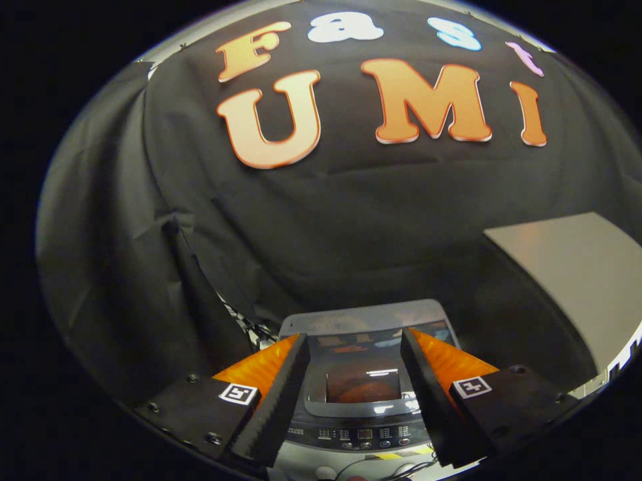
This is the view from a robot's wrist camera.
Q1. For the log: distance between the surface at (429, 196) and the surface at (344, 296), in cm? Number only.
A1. 48.1

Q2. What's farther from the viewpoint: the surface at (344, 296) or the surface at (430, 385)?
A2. surface at (344, 296)

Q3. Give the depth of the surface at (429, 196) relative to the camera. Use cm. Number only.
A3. 55.1

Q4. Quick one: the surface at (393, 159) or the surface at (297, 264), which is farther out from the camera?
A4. surface at (297, 264)

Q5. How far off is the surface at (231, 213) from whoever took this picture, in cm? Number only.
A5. 65.4

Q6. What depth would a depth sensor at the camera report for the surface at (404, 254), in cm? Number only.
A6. 64.0

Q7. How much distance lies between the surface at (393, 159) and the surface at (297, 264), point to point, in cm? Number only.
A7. 47.5

